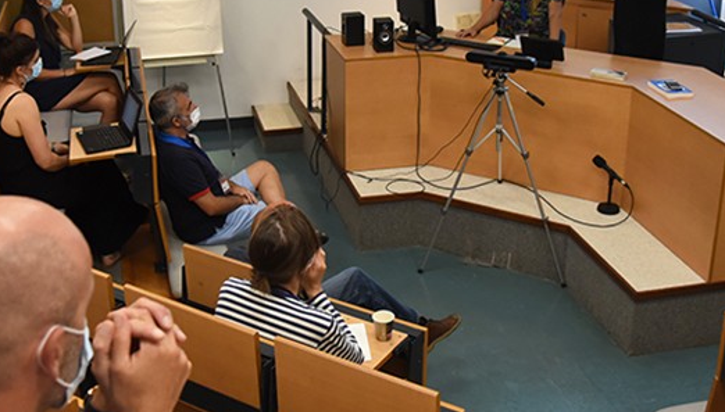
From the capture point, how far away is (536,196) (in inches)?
200

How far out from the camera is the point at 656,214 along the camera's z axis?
507cm

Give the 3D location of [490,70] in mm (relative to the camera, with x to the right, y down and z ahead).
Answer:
(660, -700, 5190)

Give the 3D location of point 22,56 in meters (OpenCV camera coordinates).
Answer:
(-1.59, -0.70, 4.70)

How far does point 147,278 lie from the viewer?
187 inches

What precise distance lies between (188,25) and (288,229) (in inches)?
170

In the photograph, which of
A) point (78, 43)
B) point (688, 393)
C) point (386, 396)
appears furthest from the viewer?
point (78, 43)

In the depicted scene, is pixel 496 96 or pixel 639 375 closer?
pixel 639 375

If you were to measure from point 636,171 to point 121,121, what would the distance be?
8.65 feet

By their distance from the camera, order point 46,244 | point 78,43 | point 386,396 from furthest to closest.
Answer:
point 78,43
point 386,396
point 46,244

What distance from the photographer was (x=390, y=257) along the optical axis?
564cm

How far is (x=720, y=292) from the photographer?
4.67 meters

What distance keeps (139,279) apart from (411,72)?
207cm

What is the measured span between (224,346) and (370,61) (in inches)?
125

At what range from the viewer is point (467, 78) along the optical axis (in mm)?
5740

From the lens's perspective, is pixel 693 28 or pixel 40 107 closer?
pixel 40 107

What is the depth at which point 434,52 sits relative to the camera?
5827 millimetres

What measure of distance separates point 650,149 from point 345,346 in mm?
2635

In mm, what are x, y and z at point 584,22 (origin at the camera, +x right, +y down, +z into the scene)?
(1653, -1368, 7546)

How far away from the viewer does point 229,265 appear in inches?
135

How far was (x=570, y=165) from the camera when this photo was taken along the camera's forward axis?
553 cm

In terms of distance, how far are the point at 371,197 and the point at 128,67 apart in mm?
1675

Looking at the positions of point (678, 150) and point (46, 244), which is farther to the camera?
point (678, 150)
